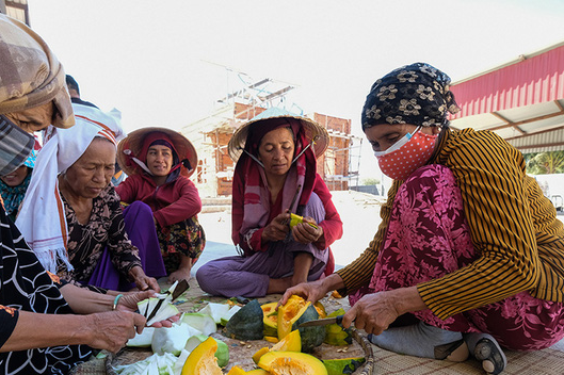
extra depth of the woman wearing conical hat at (273,207) over the woman wearing blue face mask at (460,239) (feet):
3.4
point (409,140) distance to camera (feet):
4.5
Euclidean the woman wearing blue face mask at (460,239)–the woman wearing conical hat at (273,207) (feet):
3.8
point (167,184) observed depth (feet):
9.3
depth at point (431,226) (feet):
4.2
estimated depth of point (393,345) (feet):
4.8
point (393,345) distance from point (409,140) (feet):
2.1
